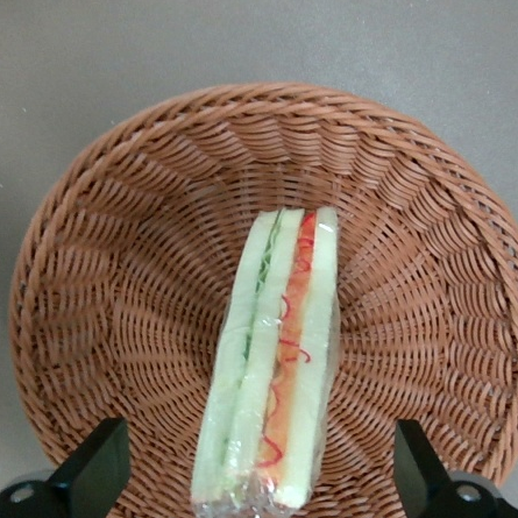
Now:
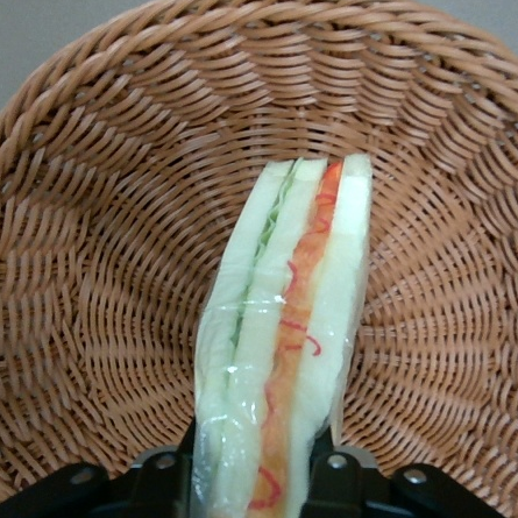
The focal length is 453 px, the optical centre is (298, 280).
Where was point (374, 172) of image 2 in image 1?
[338, 213]
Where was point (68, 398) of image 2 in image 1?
[107, 395]
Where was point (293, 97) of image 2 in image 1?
[271, 157]
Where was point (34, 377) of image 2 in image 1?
[82, 380]
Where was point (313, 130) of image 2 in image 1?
[289, 181]
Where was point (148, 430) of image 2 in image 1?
[171, 418]
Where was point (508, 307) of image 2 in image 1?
[452, 313]
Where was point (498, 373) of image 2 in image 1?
[448, 365]
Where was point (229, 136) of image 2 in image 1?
[224, 188]
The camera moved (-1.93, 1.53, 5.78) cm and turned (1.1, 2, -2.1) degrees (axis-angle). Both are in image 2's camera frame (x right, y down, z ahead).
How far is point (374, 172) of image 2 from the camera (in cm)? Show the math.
Same point in image 1: (338, 213)
Lens distortion: small
Without the rotation = (338, 213) rotated by (-1.1, -2, 2.1) degrees = (324, 223)
Parallax in y = 223 - 172 = 51 px
Pixels from centre = 223 - 280 = -57 px
Depth = (focal length × move down - pixels from centre × move ahead) / parallax = (453 × 1.53 - (-57) × 5.78) / 51 = (693.09 - (-329.46)) / 51 = 1022.55 / 51 = 20.1 cm
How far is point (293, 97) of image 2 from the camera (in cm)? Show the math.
Same point in image 1: (271, 157)
Lens distortion: small
Without the rotation = (271, 157) rotated by (-1.1, -2, 2.1) degrees = (260, 165)
Parallax in y = 165 - 97 = 68 px
Pixels from centre = 165 - 280 = -115 px
Depth = (focal length × move down - pixels from centre × move ahead) / parallax = (453 × 1.53 - (-115) × 5.78) / 68 = (693.09 - (-664.7)) / 68 = 1357.79 / 68 = 20.0 cm
